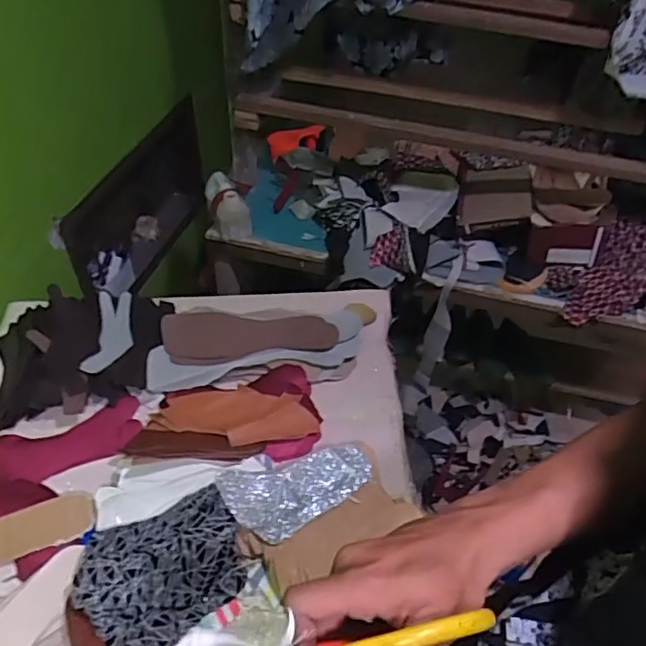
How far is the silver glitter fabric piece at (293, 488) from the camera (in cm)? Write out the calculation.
Edges: (223, 501), (372, 466)
True size ≈ 18.8 cm
Size in pixels = √((372 - 223)² + (501 - 466)²) = 153 px
Focal length ≈ 600 px
Depth = focal length × true size / size in pixels = 600 × 18.8 / 153 = 73.7 cm
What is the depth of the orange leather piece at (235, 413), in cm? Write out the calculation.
Edges: (154, 425), (304, 407)
True size ≈ 20.5 cm
Size in pixels = √((304 - 154)² + (425 - 407)²) = 151 px
Depth = focal length × true size / size in pixels = 600 × 20.5 / 151 = 81.5 cm
